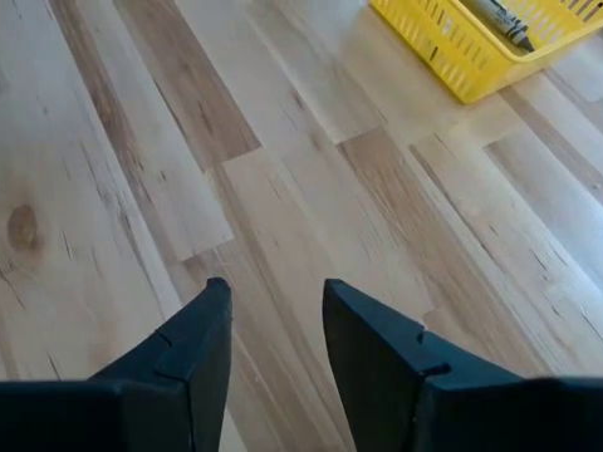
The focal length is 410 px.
### Camera view: the yellow bin near 479,63 left or right of the gripper?
Right, I think.

### Measure how far the yellow bin near 479,63 sits above or below the gripper's centerline in the wrist view. Use cm.
Shift 6cm up to line up.

### With 7.3cm more along my pointing direction, would I still be short of the yellow bin near 479,63?
Yep.

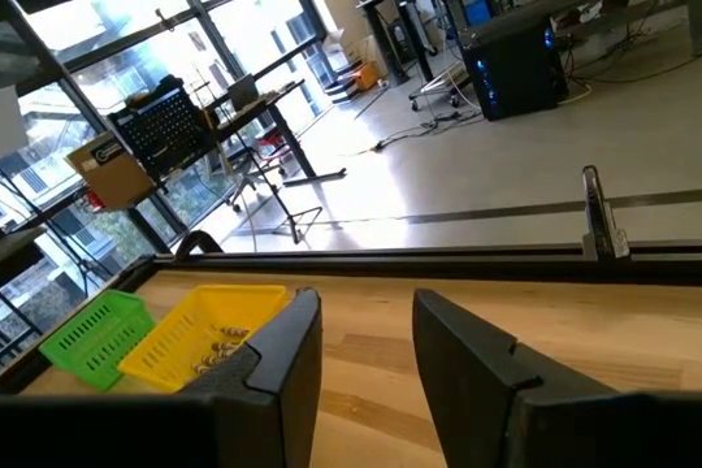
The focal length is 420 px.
### Camera view: the yellow bin near 219,306 left or right of the gripper?
Left, I think.

### With 60cm more along my pointing direction, would I still be short of the yellow bin near 219,306?
Nope.

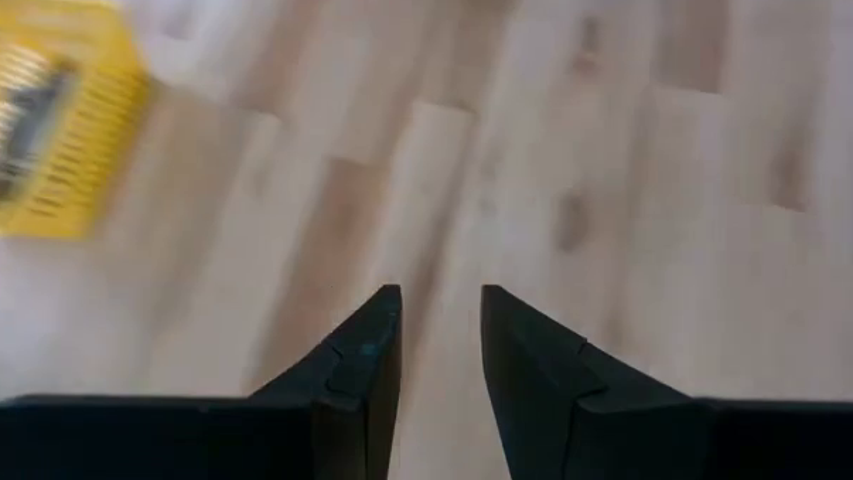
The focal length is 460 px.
### Camera view: the yellow bin near 50,82 left or right of the gripper?
Left, I think.

### With 50cm more along my pointing direction, would I still be short of the yellow bin near 50,82?
Nope.

